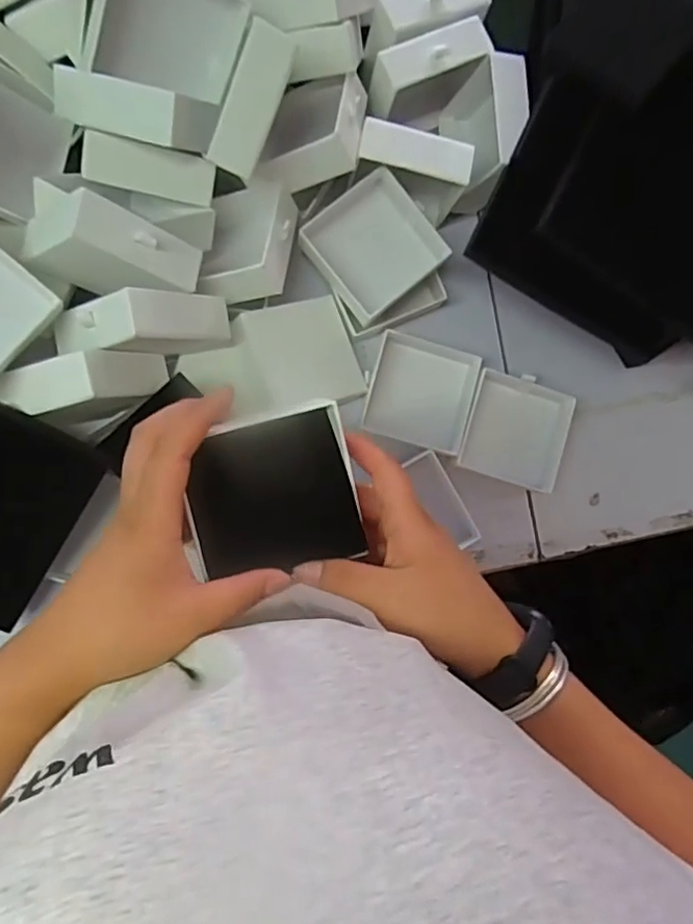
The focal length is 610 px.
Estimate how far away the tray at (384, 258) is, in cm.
49.5
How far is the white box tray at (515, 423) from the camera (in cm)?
54.1
